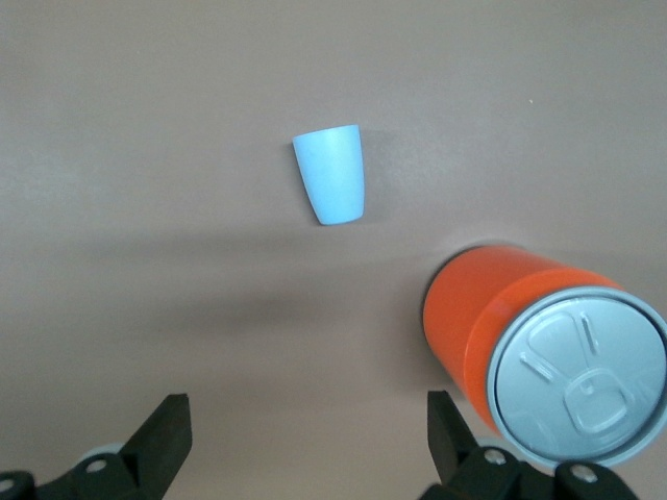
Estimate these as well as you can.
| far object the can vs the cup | cup |
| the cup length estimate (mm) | 107 |
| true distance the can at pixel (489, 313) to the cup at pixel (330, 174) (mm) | 214 |
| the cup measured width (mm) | 71 |
